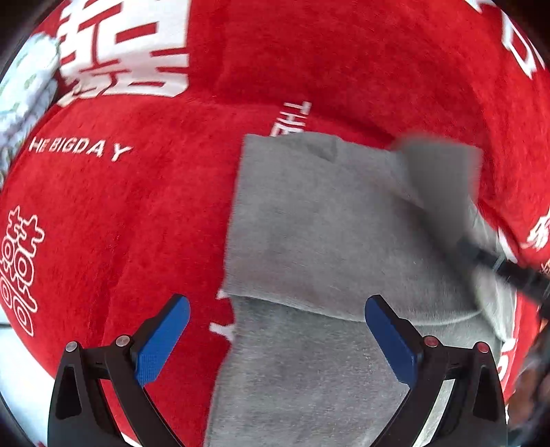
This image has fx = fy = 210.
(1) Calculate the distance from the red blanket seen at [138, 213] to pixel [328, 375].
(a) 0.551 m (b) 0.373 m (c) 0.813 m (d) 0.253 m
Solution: (d) 0.253 m
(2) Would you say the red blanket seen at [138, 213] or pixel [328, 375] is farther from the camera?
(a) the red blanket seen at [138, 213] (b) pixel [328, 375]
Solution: (a) the red blanket seen at [138, 213]
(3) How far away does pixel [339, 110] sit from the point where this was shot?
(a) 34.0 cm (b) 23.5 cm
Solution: (b) 23.5 cm
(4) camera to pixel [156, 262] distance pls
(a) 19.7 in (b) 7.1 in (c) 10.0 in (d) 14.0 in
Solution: (b) 7.1 in
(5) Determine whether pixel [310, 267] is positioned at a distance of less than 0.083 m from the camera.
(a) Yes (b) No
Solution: (b) No
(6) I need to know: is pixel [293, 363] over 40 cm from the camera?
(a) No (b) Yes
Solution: (a) No
